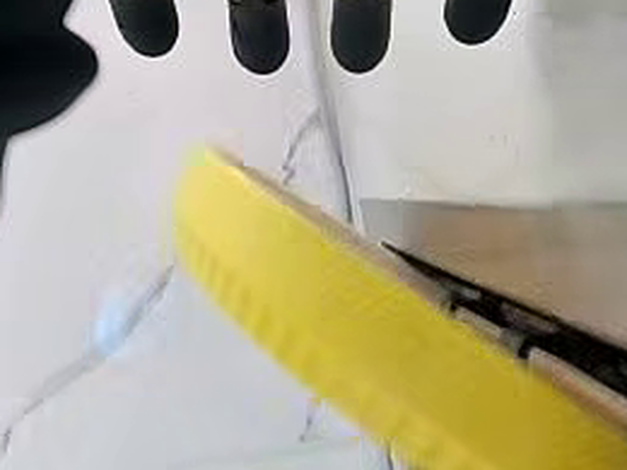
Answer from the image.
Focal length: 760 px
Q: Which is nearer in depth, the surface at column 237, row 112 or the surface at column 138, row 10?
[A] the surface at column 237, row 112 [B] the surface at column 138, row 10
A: B
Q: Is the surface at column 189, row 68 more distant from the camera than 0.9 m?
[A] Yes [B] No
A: B
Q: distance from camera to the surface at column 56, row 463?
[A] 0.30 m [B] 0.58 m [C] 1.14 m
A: B
